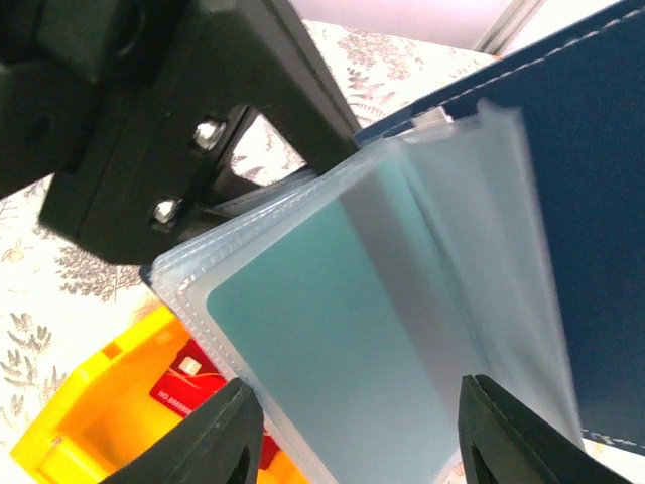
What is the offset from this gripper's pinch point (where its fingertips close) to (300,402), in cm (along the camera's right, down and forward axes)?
(-1.4, 0.1, 0.1)

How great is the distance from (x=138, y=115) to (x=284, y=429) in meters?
0.072

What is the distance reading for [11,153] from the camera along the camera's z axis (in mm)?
74

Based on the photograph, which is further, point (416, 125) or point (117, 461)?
point (117, 461)

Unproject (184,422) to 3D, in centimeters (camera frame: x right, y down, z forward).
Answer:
(-2.3, 3.0, 7.3)

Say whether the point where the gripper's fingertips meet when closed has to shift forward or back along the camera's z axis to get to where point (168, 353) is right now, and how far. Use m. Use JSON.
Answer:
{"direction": "forward", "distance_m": 0.173}

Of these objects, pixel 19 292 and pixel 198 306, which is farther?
pixel 19 292

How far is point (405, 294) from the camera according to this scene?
0.107 m

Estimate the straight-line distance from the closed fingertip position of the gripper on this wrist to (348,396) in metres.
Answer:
0.008

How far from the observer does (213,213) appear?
0.112 m

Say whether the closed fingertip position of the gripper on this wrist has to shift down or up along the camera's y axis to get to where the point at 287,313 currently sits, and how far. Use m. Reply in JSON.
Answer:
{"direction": "up", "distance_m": 0.020}

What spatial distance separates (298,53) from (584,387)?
0.103 meters

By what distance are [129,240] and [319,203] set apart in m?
0.045

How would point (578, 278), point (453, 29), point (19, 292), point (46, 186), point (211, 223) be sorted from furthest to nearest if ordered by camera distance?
point (453, 29) > point (46, 186) > point (19, 292) > point (211, 223) > point (578, 278)

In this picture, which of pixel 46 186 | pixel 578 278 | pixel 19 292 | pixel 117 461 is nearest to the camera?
pixel 578 278

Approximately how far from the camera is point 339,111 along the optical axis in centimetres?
9.9

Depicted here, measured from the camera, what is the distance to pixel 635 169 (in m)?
0.071

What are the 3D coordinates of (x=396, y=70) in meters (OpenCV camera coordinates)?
(0.096, -0.222, 0.554)

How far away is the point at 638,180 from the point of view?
71 millimetres

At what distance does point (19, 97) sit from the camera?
0.224 feet

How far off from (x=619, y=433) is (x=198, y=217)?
0.375 feet

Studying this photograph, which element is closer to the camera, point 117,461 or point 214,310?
point 214,310

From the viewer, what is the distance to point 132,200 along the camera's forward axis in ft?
0.315

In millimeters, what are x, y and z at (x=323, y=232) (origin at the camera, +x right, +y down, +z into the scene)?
(0, -2, 95)

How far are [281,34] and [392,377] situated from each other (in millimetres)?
82

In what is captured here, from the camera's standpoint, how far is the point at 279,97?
88 mm

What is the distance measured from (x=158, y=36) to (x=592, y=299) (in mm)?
98
